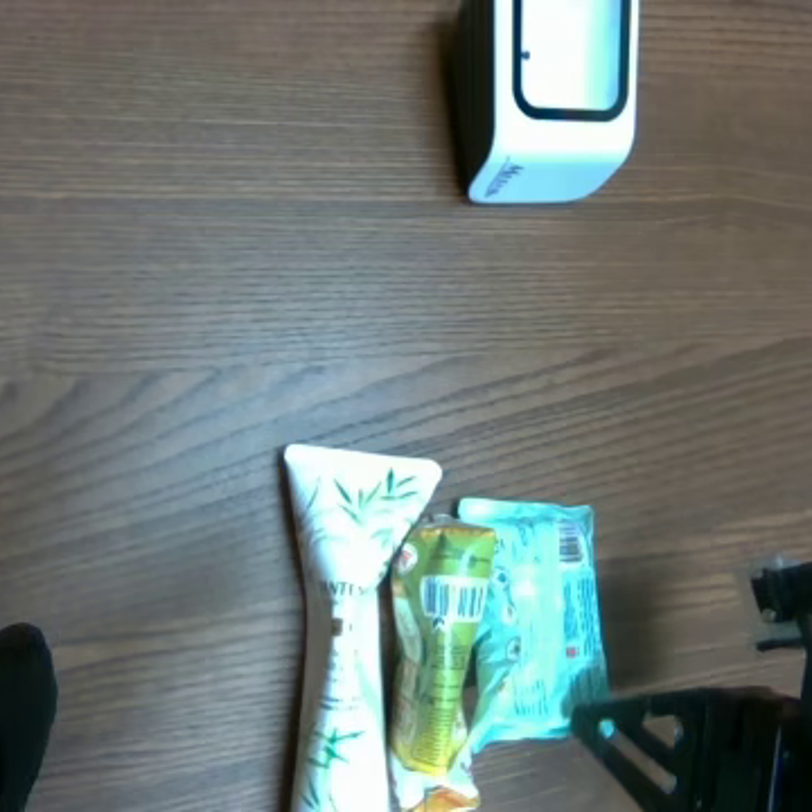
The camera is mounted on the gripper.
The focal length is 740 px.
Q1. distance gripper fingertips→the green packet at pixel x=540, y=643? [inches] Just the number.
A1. 11.7

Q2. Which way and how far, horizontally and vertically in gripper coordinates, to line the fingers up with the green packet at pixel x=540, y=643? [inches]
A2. right by 2.3, down by 7.9

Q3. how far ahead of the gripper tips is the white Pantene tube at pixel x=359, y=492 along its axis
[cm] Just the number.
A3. 23.9

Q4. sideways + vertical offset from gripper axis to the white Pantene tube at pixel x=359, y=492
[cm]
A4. left by 3.2, down by 12.6

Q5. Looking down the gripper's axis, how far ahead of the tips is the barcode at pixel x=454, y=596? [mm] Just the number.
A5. 199

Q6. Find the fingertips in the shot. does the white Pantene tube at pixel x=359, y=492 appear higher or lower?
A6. higher

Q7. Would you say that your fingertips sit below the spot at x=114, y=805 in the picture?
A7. no

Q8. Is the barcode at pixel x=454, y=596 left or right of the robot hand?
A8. right

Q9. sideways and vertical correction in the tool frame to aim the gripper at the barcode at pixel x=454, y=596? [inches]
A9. right by 0.6, down by 6.2

